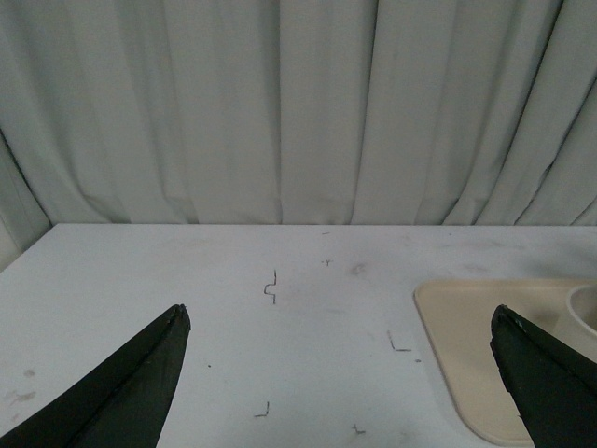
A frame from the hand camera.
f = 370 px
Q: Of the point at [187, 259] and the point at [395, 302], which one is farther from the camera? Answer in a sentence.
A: Given the point at [395, 302] and the point at [187, 259], the farther one from the lens is the point at [187, 259].
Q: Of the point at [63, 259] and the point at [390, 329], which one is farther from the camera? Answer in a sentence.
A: Given the point at [390, 329] and the point at [63, 259], the farther one from the lens is the point at [63, 259].
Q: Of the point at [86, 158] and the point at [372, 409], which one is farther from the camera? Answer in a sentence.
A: Given the point at [372, 409] and the point at [86, 158], the farther one from the lens is the point at [86, 158].
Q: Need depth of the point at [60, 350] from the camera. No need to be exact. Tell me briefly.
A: The scene depth at the point at [60, 350] is 16 inches.
